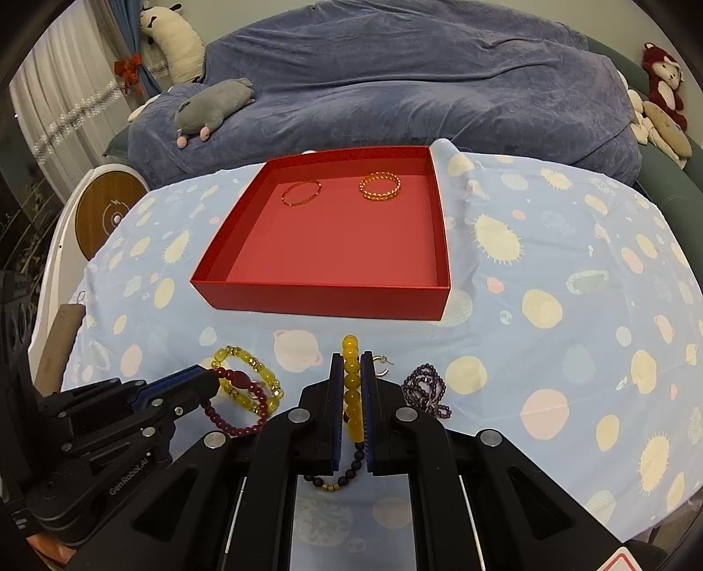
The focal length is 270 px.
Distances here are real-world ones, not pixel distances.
Measured point to point, the spot at pixel column 437, row 238 and the spot at pixel column 147, row 297 are 15.3 inches apart.
The spot at pixel column 446, row 326 sits 8.9 inches from the camera.
From the lens, the spot at pixel column 151, row 288 is about 12.7 inches away.
The vector from the spot at pixel column 323, row 80 to the spot at pixel column 286, row 301 has a length of 48.3 inches.
The z-distance from the camera to the spot at pixel column 323, row 431 is 3.0 inches.
The camera is separated from the spot at pixel column 147, row 297 by 12.3 inches.
Between the spot at pixel column 323, row 80 and the spot at pixel column 286, row 301, the one closer to the camera is the spot at pixel column 286, row 301.
Measured point to point, the spot at pixel column 446, row 326 and the spot at pixel column 323, row 431 are 6.9 inches apart.
